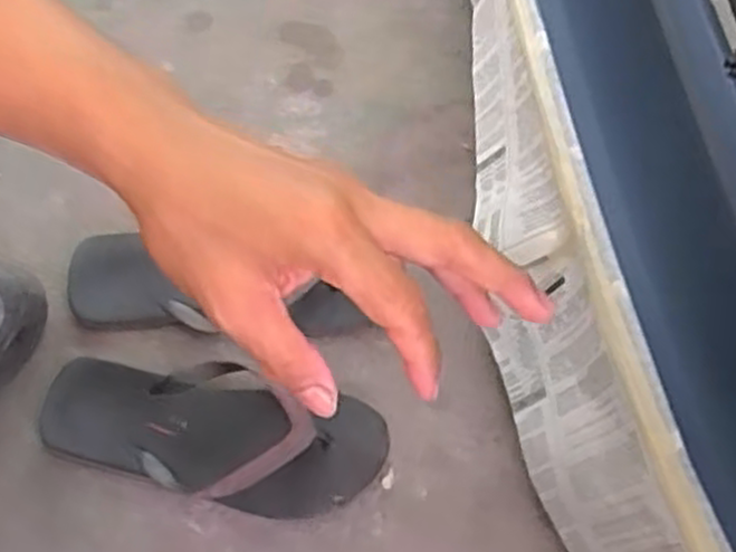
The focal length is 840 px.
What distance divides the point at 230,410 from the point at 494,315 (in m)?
0.342

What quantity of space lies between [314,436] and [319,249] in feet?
1.186

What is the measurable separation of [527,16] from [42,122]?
376mm

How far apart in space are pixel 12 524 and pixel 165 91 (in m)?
0.457

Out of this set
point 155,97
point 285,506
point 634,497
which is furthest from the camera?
point 285,506

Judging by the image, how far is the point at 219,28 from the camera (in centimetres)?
82.0

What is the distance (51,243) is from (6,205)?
2.38 inches

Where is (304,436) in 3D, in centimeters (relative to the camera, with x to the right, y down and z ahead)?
(-4.8, 12.1, 63.7)

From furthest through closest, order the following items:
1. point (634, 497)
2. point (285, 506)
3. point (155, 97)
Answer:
point (285, 506) → point (634, 497) → point (155, 97)

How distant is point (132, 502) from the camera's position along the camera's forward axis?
65.5 cm

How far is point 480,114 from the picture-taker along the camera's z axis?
0.715 m

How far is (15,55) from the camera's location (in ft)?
1.055

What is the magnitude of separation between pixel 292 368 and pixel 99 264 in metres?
0.423

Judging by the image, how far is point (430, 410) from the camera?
2.211 feet

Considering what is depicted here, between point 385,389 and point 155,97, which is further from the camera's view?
point 385,389

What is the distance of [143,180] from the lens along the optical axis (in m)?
0.325

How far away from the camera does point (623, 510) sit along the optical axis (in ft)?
1.718

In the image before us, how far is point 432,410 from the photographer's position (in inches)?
26.53

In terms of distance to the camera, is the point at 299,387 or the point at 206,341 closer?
the point at 299,387

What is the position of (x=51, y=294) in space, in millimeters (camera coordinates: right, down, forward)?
(-266, 16, 700)

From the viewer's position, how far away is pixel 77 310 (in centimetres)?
69.8

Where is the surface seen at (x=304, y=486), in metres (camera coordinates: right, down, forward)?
(-0.049, 0.161, 0.643)
